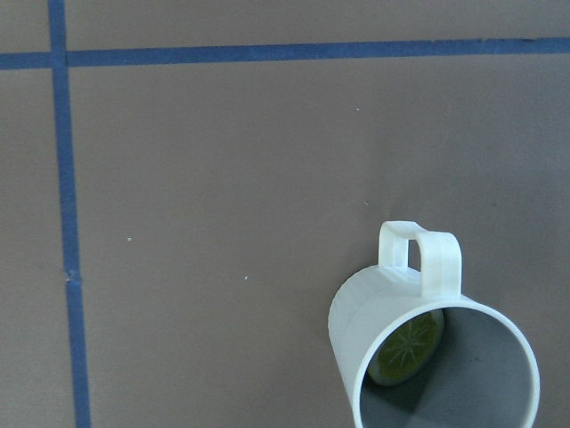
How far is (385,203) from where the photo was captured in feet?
0.880

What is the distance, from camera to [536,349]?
0.920 feet

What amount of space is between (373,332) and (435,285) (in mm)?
35

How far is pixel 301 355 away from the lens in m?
0.273

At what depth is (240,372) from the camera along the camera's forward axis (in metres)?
0.272

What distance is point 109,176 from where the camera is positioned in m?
0.259

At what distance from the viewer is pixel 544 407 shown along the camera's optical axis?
28.4 centimetres

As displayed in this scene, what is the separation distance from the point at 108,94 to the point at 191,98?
0.051 meters

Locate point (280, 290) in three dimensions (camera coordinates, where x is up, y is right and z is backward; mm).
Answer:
(-48, -3, -269)

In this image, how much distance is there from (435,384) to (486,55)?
0.682ft

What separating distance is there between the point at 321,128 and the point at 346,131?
0.054 feet

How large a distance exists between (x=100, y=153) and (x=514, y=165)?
0.265 m

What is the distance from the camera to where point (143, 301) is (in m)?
0.266

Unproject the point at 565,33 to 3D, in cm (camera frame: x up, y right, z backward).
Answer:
(11.8, 18.1, -26.5)

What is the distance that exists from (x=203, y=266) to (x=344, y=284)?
0.299 ft

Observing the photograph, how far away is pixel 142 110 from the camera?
0.844 ft

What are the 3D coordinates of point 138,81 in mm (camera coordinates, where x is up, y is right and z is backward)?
(83, -91, -256)

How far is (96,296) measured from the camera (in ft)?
0.868
